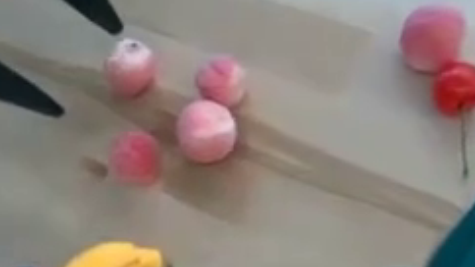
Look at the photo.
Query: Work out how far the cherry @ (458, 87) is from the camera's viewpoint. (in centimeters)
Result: Approx. 30.8 centimeters.
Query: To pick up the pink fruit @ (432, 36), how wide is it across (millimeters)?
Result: Approx. 29 millimeters.
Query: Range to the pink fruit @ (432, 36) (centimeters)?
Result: Approx. 31.6 centimeters.
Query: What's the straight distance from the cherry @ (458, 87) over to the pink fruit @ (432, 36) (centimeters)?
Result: Approx. 2.9 centimeters.
